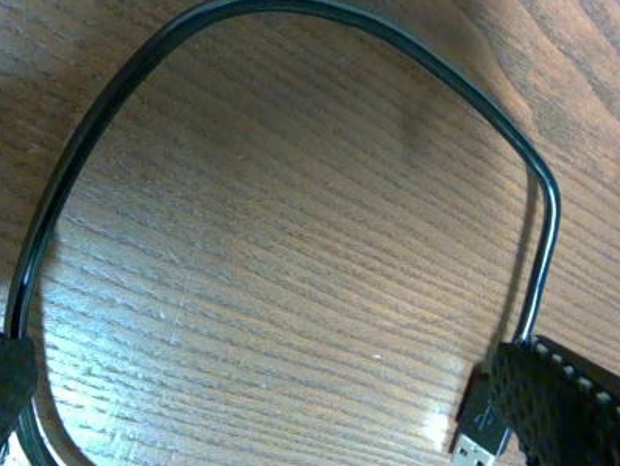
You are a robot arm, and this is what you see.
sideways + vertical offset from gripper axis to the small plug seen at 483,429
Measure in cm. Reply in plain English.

In the gripper's frame, pointing the fingers straight at the small plug seen at 483,429 calls for a shift of 7.2 centimetres right and 7.2 centimetres down.

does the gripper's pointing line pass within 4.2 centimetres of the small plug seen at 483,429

No.

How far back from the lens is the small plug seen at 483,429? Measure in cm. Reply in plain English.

The depth of the small plug seen at 483,429 is 16.5 centimetres.

